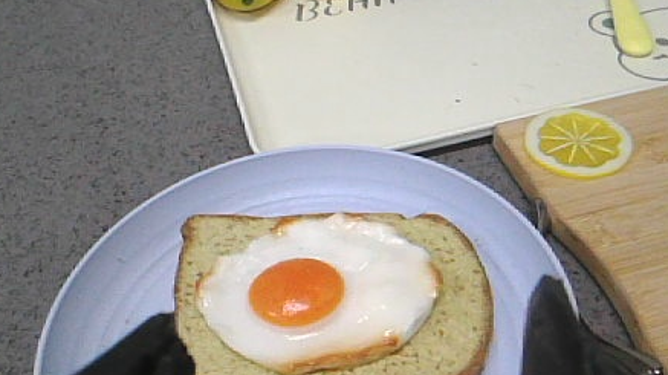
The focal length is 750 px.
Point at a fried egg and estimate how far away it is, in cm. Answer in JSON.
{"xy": [327, 291], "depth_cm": 31.8}
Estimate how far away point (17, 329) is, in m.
0.361
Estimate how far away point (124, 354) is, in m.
0.097
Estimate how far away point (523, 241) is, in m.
0.350
